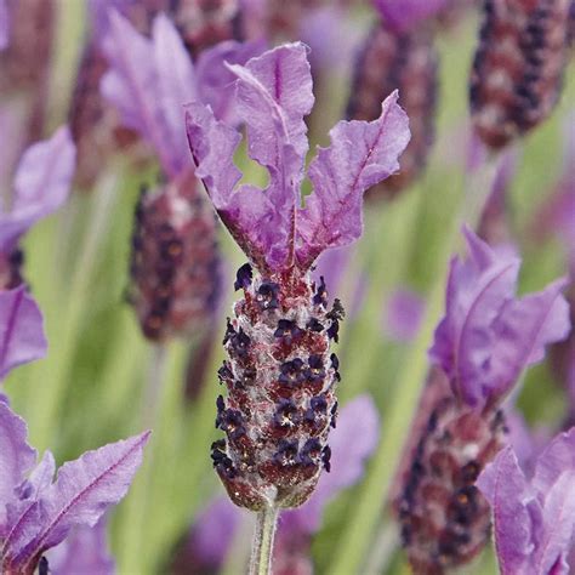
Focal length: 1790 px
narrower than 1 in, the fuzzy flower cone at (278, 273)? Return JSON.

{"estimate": true}

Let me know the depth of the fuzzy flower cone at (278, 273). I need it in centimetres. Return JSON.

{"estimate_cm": 18.8}

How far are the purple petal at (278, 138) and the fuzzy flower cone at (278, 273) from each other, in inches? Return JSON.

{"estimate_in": 0.6}

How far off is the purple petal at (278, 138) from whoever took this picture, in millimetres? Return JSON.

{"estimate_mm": 184}

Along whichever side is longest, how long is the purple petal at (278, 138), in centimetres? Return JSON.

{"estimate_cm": 2.2}

